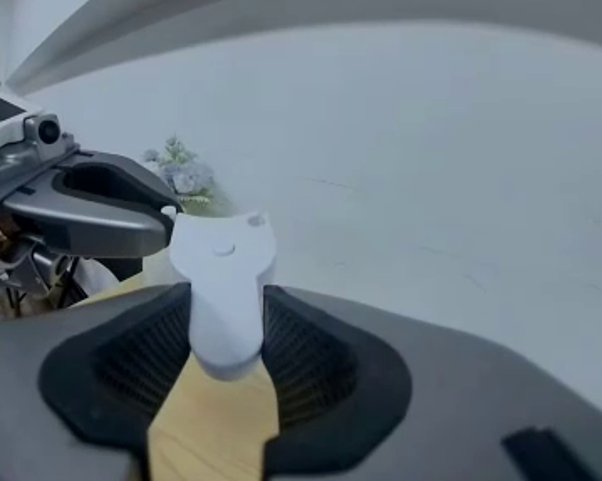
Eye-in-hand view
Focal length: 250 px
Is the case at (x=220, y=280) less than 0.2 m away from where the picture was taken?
Yes.
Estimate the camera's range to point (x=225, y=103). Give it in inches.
About 18.4 in from the camera.
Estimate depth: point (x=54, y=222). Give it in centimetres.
Its depth is about 9.6 cm.
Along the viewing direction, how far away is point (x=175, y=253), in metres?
About 0.113 m.
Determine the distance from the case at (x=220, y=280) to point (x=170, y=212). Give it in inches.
My estimate is 2.2 in.
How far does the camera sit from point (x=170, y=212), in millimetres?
It's roughly 134 mm from the lens.
